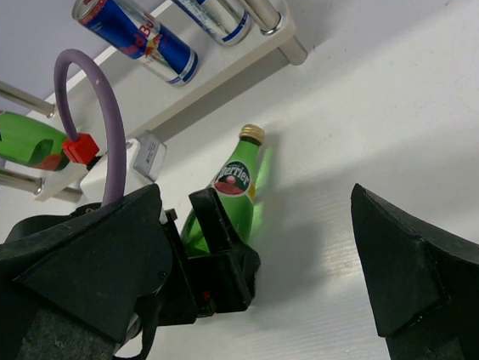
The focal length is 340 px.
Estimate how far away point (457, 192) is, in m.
0.27
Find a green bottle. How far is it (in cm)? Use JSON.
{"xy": [19, 139], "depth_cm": 45.1}
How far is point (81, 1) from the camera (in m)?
0.33
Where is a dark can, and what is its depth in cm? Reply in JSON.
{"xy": [104, 10], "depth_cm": 31.6}
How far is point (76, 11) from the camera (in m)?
0.33
